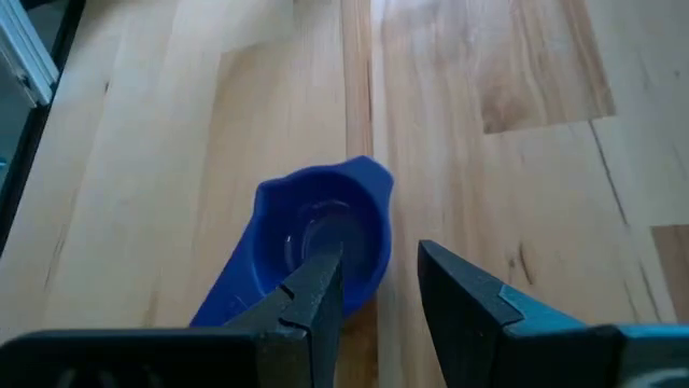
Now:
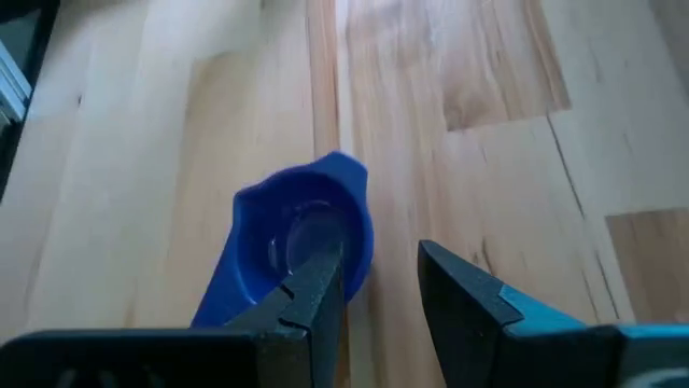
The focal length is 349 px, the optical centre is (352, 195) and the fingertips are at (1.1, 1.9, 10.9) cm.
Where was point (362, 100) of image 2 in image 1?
[396, 98]
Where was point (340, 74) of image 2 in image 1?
[375, 71]
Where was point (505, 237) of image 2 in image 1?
[542, 243]
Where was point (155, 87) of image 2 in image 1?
[183, 78]
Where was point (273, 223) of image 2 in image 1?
[293, 219]
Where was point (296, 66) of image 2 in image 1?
[329, 60]
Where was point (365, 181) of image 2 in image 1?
[389, 185]
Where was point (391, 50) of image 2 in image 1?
[428, 48]
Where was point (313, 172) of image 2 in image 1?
[335, 174]
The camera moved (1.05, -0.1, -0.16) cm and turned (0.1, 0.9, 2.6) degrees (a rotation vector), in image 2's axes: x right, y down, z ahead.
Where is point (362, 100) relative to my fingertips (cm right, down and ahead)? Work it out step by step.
In image 1: (396, 98)
Lens distortion: small
Corrected for the turn = (396, 98) rotated by (-0.1, -0.9, -2.6) degrees = (386, 97)
Parallax in x = 386 - 362 = 24 px
Pixels from centre = 386 - 352 = 34 px
Depth = (focal length * move right - pixels from centre * move ahead) / parallax = (349 * 1.05 - 34 * (-0.16)) / 24 = (366.45 - (-5.44)) / 24 = 371.89 / 24 = 15.5 cm
Right of the camera = (x - centre x) * depth / focal length = (362 - 352) * 15.5 / 349 = 0.4 cm
Down from the camera = (y - centre y) * depth / focal length = (100 - 195) * 15.5 / 349 = -4.2 cm
From the fingertips = (right, down, depth) - fingertips = (0.4, -4.2, 15.5) - (1.1, 1.9, 10.9) = (-0.7, -6.1, 4.6) cm
If I closed now, would that point be between the fingertips? no
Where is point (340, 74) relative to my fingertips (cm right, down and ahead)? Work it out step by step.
In image 1: (375, 71)
Lens distortion: small
Corrected for the turn = (375, 71) rotated by (-0.1, -0.9, -2.6) degrees = (364, 71)
Parallax in x = 364 - 340 = 24 px
Pixels from centre = 364 - 352 = 12 px
Depth = (focal length * move right - pixels from centre * move ahead) / parallax = (349 * 1.05 - 12 * (-0.16)) / 24 = (366.45 - (-1.92)) / 24 = 368.37 / 24 = 15.3 cm
Right of the camera = (x - centre x) * depth / focal length = (340 - 352) * 15.3 / 349 = -0.5 cm
Down from the camera = (y - centre y) * depth / focal length = (74 - 195) * 15.3 / 349 = -5.3 cm
From the fingertips = (right, down, depth) - fingertips = (-0.5, -5.3, 15.3) - (1.1, 1.9, 10.9) = (-1.6, -7.2, 4.4) cm
If I closed now, would that point be between the fingertips? no
